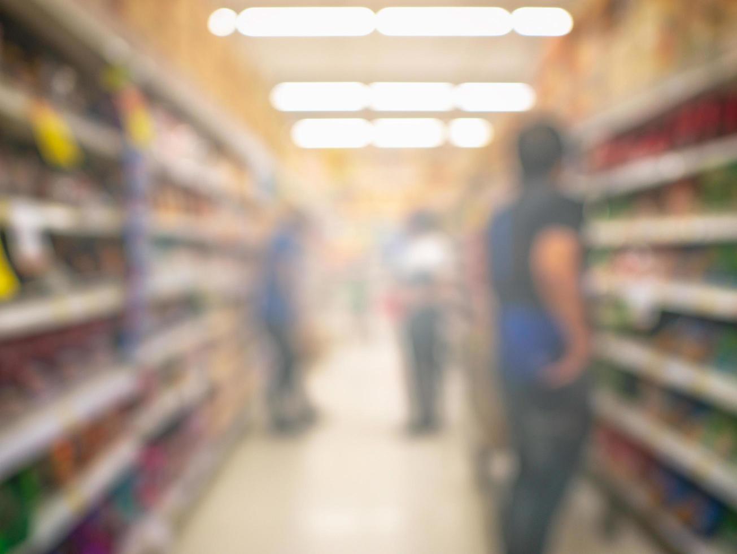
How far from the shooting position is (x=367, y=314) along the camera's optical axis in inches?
378

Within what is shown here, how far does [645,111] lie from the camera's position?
7.94 ft

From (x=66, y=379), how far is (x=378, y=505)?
177 cm

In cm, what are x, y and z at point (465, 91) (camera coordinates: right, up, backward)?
(136, 259, -760)

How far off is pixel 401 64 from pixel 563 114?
373 centimetres

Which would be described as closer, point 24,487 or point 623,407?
point 24,487

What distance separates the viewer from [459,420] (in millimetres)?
4426

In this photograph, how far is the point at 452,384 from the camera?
598 cm

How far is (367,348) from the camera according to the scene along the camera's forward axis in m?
8.65

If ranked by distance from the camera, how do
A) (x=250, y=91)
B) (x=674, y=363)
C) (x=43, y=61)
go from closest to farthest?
(x=43, y=61) < (x=674, y=363) < (x=250, y=91)

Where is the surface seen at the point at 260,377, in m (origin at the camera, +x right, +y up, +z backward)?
(-1.03, -0.96, -5.20)

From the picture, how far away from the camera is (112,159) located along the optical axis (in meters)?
2.05

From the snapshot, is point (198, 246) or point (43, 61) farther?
point (198, 246)

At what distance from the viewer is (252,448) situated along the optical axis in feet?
12.4

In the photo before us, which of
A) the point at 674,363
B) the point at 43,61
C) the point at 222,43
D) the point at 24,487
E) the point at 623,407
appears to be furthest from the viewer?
the point at 222,43

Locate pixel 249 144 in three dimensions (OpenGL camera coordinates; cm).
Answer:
(-96, 108, -443)

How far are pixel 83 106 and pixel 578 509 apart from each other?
9.34 ft

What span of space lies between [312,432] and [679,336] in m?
2.62

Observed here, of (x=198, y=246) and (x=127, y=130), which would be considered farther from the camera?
(x=198, y=246)

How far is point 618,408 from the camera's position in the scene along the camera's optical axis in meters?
2.69

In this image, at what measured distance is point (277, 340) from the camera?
3955 mm

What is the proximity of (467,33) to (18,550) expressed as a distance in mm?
5636

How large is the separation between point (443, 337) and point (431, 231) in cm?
123
